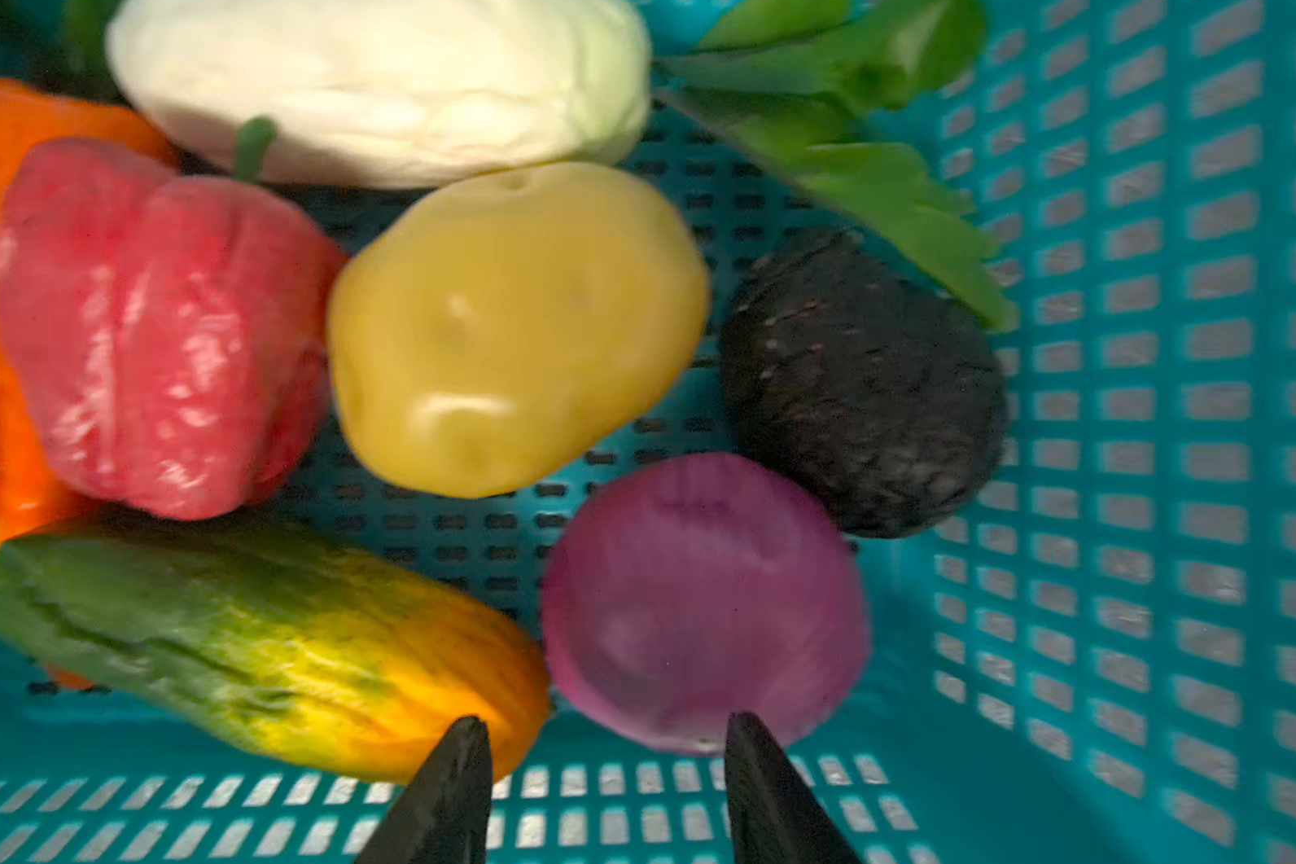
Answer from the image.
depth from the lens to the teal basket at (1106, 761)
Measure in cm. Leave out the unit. 12.5
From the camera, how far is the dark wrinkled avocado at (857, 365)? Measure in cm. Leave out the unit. 12.8
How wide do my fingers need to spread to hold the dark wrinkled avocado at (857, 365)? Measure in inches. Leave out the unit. 2.8
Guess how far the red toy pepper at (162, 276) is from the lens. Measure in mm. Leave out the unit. 103
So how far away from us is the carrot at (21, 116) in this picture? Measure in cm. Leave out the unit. 11.8
